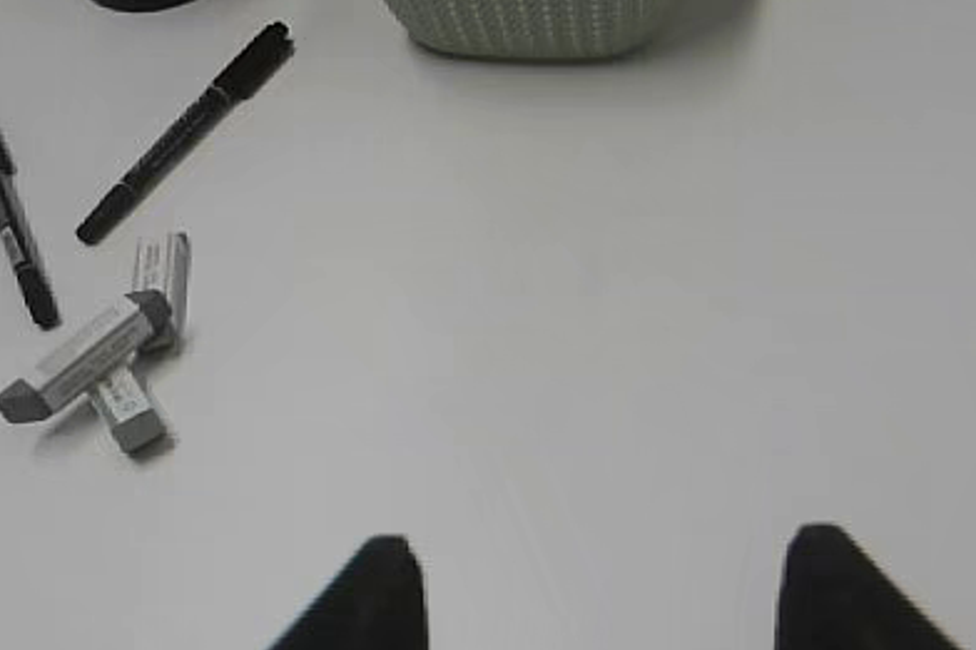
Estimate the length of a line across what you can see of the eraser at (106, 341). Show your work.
True size ≈ 6.5 cm
Opposite edges: (8, 417), (163, 297)
Size in the image = √((163 − 8)² + (417 − 297)²) = 196 px
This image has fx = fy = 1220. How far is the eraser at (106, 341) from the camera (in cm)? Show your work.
Distance from the camera = focal length × true size ÷ size in the image = 1220 × 6.5 ÷ 196 = 40.5 cm
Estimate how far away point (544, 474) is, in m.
0.406
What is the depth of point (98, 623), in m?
0.385
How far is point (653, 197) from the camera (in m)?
0.483
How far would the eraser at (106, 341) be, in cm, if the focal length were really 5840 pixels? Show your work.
Distance from the camera = focal length × true size ÷ size in the image = 5840 × 6.5 ÷ 196 = 193.7 cm
